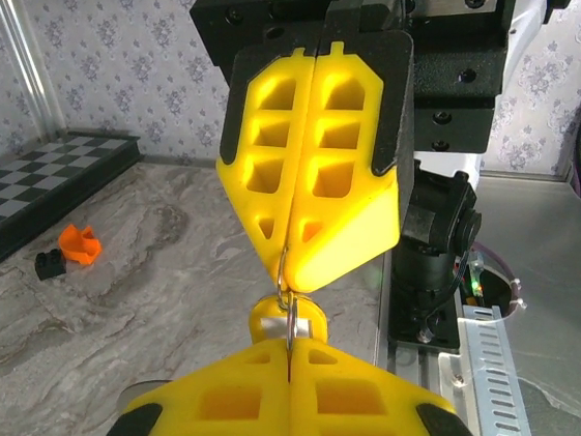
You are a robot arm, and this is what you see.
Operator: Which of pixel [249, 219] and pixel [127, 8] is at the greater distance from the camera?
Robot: pixel [127, 8]
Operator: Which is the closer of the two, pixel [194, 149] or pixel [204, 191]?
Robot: pixel [204, 191]
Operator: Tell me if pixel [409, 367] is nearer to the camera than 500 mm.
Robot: yes
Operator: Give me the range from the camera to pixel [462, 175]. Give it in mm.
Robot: 380
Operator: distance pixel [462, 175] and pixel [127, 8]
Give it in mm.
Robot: 654
